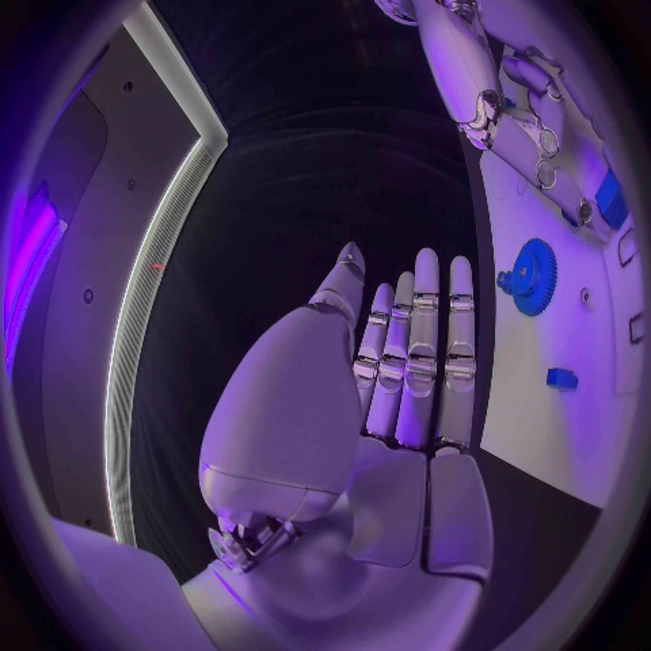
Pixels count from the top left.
How far off is pixel (174,368) from whoever took this picture?

Around 65.2 cm

Compare the depth of pixel (238,323) and pixel (221,140). Which is farther?

Pixel (221,140)

Estimate depth: pixel (433,191).

Around 49.2 cm

From the viewpoint of this shot, is pixel (461,247) under 30 cm away?

No

How much farther off is pixel (167,269) than pixel (278,235)?

Around 23.6 cm

Quick check: how far is pixel (221,140) from pixel (461,247)?

Around 157.8 cm

Can you estimate how far pixel (433,191) is from pixel (167,269)?

Around 137.7 cm

